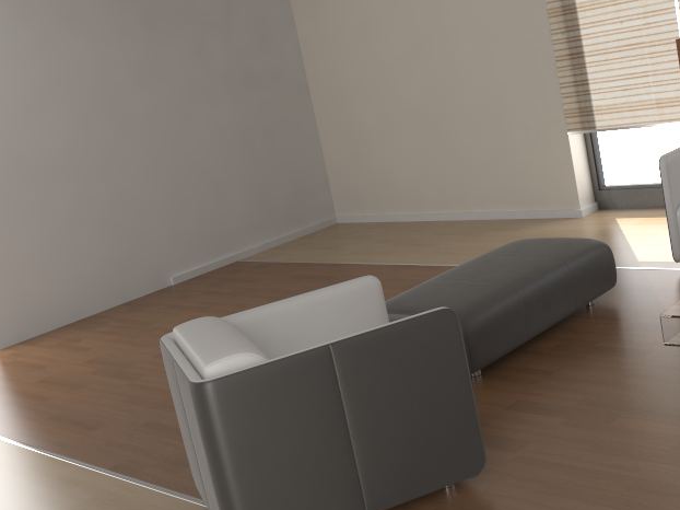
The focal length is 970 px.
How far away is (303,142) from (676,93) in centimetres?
361

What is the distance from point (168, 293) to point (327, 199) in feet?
6.76

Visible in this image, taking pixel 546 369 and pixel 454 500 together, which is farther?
pixel 546 369

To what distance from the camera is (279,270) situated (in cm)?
760

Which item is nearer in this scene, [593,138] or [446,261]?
[446,261]

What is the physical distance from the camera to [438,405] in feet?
10.7

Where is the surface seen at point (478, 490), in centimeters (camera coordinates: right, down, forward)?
(48, 81, 336)

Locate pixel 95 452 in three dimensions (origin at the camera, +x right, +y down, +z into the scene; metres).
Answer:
(-1.12, 0.91, 4.55)

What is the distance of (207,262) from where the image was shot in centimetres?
818

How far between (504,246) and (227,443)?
8.69 feet

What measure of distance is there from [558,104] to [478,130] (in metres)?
0.80

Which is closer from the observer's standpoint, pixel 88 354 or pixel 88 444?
pixel 88 444

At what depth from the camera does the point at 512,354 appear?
4623 millimetres

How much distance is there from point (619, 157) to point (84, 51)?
4101 mm

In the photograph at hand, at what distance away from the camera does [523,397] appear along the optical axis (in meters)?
4.07

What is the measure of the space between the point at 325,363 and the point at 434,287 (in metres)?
1.72

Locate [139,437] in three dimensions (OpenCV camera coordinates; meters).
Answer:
(-0.94, 0.85, 4.63)

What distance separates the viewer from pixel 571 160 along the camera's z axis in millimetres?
7117

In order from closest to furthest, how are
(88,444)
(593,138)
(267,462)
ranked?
1. (267,462)
2. (88,444)
3. (593,138)

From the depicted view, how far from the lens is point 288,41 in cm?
874

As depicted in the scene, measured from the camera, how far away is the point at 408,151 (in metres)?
8.27

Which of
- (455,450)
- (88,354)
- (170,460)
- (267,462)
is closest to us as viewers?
(267,462)

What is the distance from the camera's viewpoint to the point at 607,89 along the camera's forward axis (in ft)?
22.0
